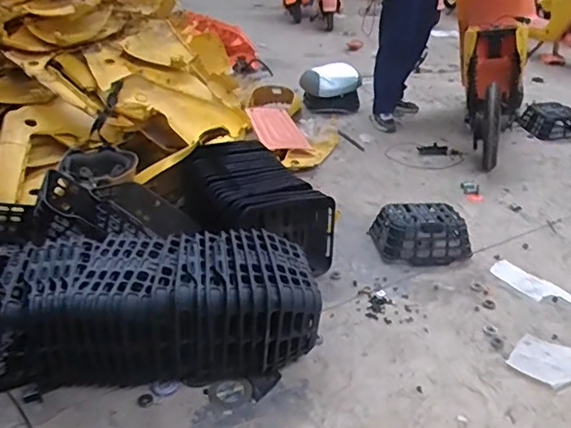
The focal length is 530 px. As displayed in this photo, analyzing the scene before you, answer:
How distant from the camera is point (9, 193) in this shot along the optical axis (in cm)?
190.8

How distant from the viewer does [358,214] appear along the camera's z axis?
195.0 cm

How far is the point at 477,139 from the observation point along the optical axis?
2.445 metres

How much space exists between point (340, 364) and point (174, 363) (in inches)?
16.90

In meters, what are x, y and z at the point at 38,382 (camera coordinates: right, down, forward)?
(-0.575, 0.394, 1.225)

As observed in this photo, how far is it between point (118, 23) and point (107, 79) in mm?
307

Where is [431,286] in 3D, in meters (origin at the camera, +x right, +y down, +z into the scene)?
(0.462, 0.230, 1.657)

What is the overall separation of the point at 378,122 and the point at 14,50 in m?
1.755

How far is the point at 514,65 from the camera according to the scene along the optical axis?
250.3cm

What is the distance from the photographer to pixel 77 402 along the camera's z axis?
1209 mm

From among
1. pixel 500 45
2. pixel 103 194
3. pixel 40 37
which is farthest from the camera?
pixel 500 45

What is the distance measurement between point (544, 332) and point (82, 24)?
208.1 centimetres

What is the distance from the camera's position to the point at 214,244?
4.353 feet

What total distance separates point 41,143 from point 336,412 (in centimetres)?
142.3

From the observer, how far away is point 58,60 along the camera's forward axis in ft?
6.975

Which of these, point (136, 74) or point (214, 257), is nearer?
point (214, 257)

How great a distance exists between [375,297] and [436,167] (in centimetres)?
102.5

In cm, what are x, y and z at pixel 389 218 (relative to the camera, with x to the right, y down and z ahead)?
(36.5, 1.6, 184.0)

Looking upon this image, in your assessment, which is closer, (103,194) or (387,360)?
(387,360)

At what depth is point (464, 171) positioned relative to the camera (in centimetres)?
241.7

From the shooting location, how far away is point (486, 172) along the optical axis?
2.449 meters

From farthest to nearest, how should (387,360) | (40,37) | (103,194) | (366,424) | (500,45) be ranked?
(500,45) → (40,37) → (103,194) → (387,360) → (366,424)

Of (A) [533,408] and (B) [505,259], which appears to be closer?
(A) [533,408]
